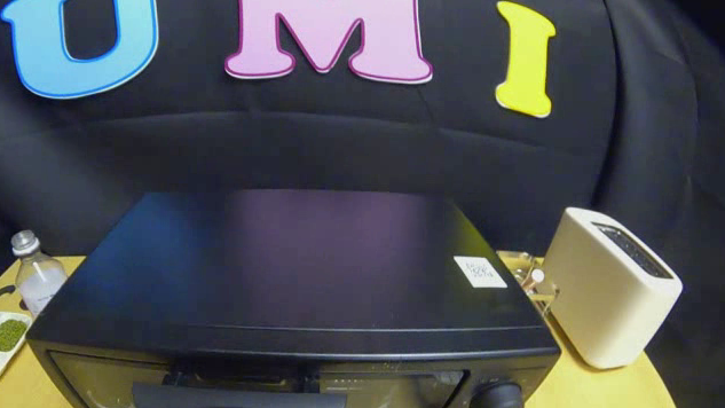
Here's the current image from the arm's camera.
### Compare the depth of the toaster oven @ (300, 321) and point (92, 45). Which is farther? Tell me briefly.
Depth comparison of the toaster oven @ (300, 321) and point (92, 45): the farther is point (92, 45).

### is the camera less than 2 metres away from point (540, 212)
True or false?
True.

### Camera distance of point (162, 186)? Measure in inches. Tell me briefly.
Along the camera's viewing axis, point (162, 186) is 24.2 inches out.

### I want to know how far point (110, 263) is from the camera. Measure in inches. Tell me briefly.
The range from the camera to point (110, 263) is 7.8 inches.

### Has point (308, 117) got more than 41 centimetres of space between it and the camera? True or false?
True.

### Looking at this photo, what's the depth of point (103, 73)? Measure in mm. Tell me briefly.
The estimated depth of point (103, 73) from the camera is 510 millimetres.

